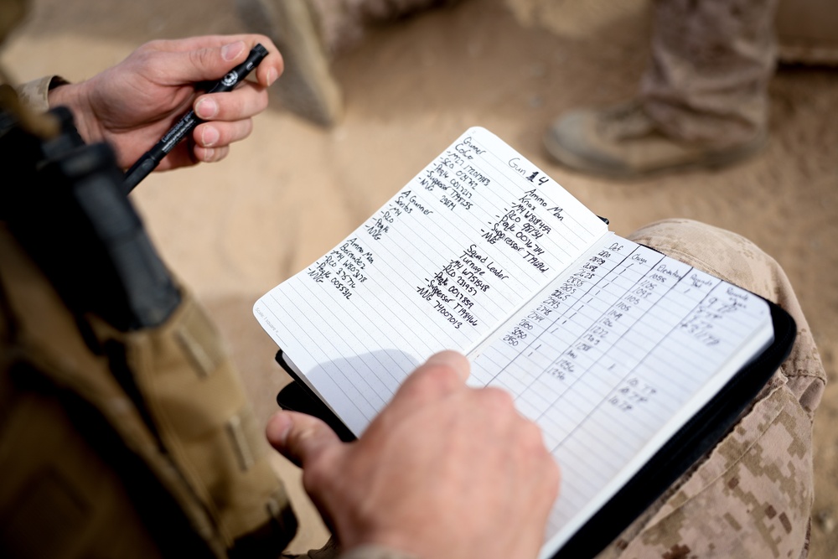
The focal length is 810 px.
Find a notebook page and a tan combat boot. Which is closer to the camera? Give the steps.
Notebook page: pixel (427, 273), depth: about 49.0 cm
Tan combat boot: pixel (633, 144), depth: about 97.5 cm
Depths: 49.0 < 97.5
Closer: notebook page
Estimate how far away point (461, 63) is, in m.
1.134
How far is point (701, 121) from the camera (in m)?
0.945
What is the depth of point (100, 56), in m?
1.218
